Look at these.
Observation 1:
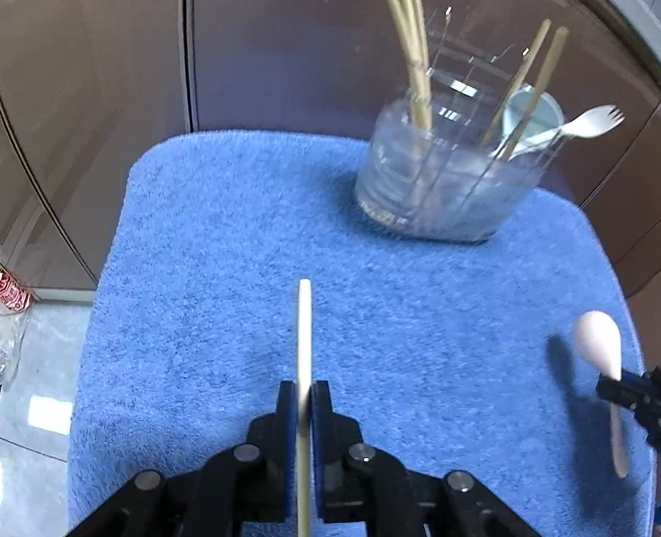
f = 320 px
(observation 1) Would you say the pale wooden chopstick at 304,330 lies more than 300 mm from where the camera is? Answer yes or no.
no

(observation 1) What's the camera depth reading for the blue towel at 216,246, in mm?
215

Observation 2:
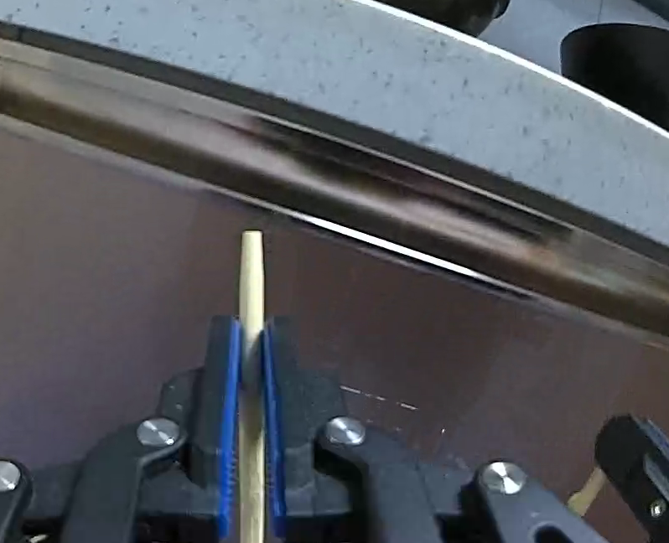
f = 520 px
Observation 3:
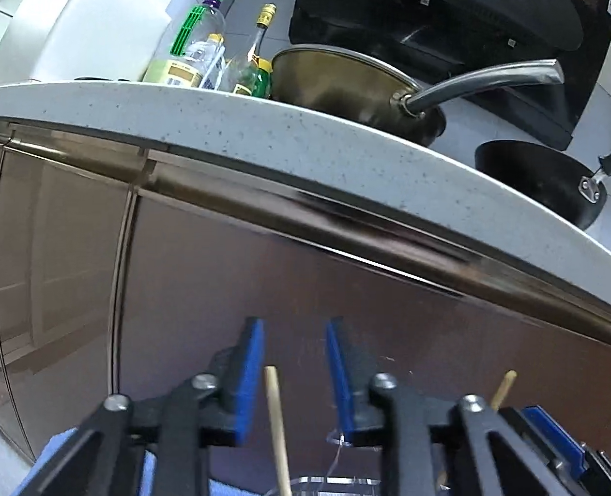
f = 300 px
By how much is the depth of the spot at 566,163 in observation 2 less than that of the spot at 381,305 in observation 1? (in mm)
39

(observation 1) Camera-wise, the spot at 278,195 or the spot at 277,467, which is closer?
spot at 277,467

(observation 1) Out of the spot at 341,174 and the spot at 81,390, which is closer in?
spot at 81,390

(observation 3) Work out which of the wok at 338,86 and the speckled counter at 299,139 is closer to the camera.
speckled counter

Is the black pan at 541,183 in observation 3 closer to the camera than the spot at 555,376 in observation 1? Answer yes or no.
no

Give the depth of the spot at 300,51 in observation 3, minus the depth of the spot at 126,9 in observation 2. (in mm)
206

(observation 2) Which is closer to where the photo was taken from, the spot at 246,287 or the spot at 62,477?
spot at 62,477

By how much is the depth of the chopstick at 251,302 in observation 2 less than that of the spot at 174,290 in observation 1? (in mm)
61

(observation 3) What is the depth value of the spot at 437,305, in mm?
186

